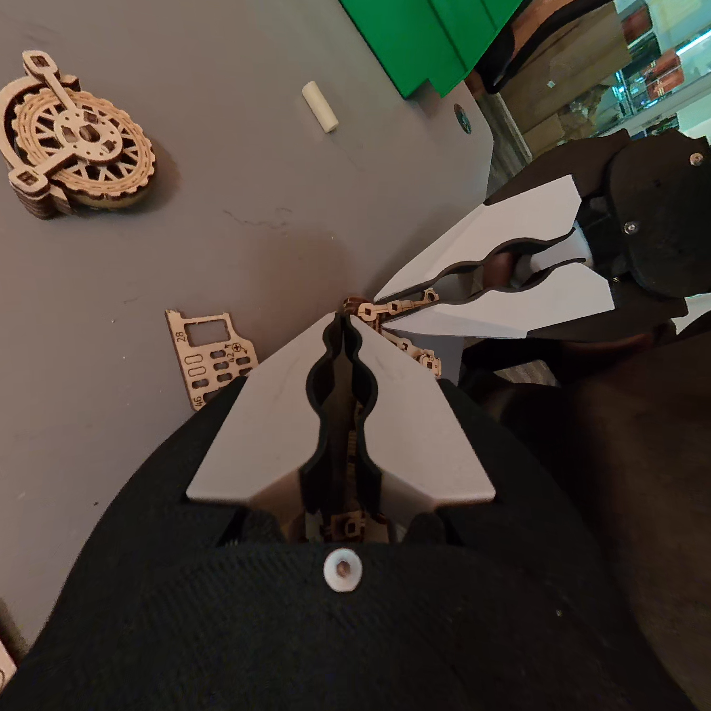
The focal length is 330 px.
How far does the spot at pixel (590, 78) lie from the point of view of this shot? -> Roughly 122.0 in
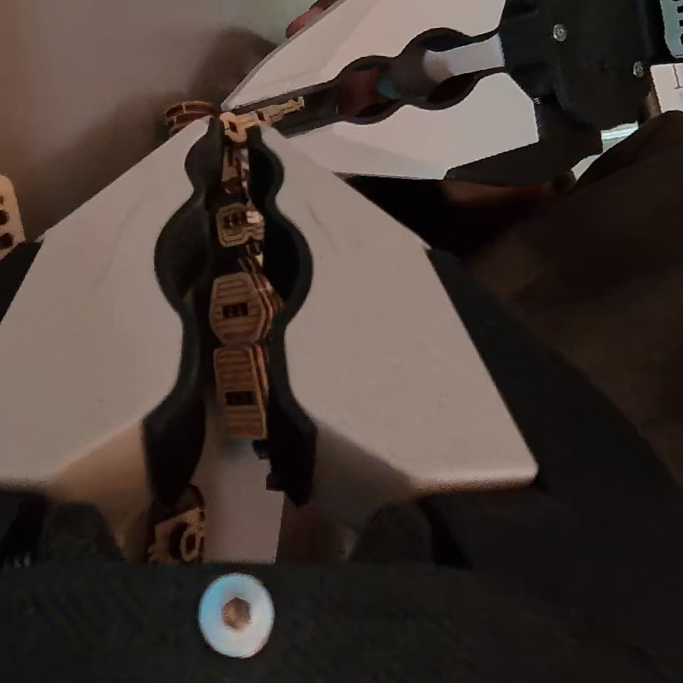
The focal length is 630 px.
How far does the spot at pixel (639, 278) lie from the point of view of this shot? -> Roughly 11.2 in
